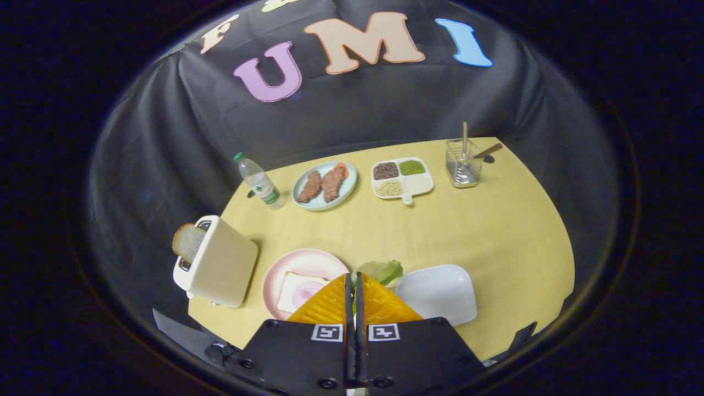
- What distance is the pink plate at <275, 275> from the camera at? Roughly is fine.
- around 35 cm
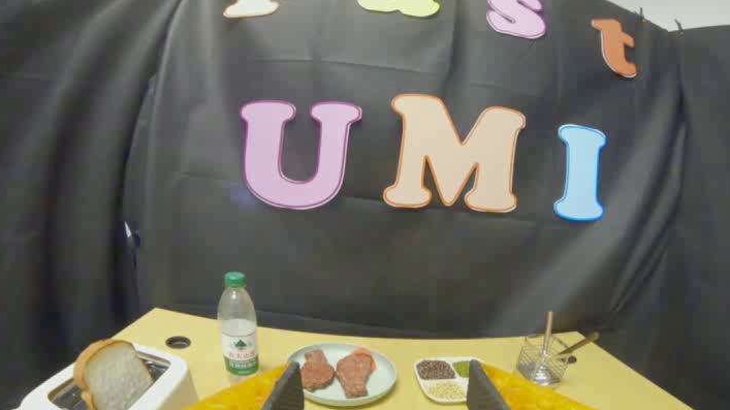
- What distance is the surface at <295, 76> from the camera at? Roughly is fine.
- around 83 cm
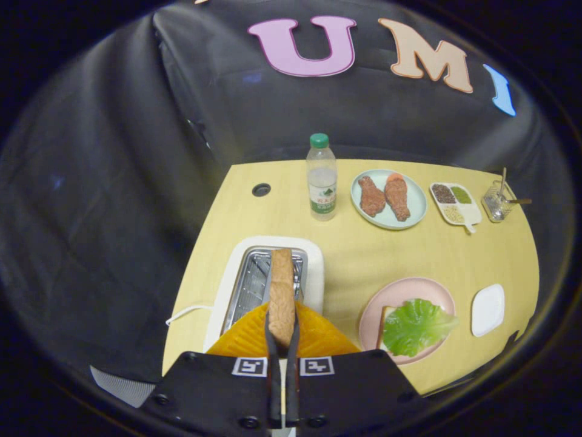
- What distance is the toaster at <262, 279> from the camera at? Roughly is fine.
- around 26 cm
